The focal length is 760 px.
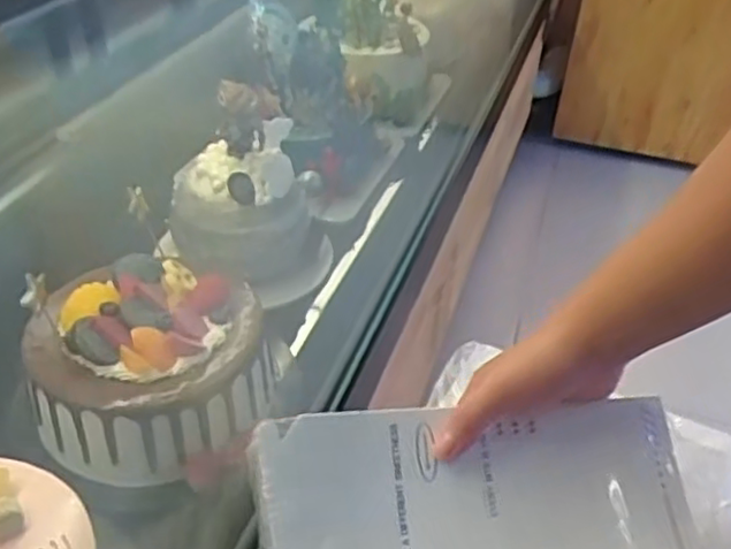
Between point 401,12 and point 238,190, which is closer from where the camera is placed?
point 238,190

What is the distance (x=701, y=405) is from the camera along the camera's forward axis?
146.8 centimetres

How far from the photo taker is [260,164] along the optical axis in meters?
0.743

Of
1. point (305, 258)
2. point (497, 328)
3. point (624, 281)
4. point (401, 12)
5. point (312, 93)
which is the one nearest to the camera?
point (624, 281)

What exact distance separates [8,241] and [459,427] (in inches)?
32.68

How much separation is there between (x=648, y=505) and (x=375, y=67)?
743 millimetres

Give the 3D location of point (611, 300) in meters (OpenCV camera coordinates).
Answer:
(0.143, 0.015, 0.441)

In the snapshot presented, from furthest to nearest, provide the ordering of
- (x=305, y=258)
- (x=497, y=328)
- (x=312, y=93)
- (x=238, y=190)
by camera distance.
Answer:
(x=497, y=328) → (x=312, y=93) → (x=305, y=258) → (x=238, y=190)

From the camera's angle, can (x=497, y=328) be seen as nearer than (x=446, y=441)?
No

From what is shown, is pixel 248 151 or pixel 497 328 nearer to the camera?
pixel 248 151

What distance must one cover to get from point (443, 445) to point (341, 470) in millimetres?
63

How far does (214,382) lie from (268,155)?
271 millimetres

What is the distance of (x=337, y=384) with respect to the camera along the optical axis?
1.363m

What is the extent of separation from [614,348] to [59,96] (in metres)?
0.939

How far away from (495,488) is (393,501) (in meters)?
0.064

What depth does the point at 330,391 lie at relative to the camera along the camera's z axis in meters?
1.354

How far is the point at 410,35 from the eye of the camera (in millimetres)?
1166

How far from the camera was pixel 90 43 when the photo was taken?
0.976 meters

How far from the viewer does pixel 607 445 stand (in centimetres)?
47.8

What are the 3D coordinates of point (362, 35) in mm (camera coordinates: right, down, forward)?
(-5, -354, 1125)

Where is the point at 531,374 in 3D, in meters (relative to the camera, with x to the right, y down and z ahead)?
(0.099, 0.060, 0.452)

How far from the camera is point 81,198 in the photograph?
1039mm

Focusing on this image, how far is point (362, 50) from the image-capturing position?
3.570 ft
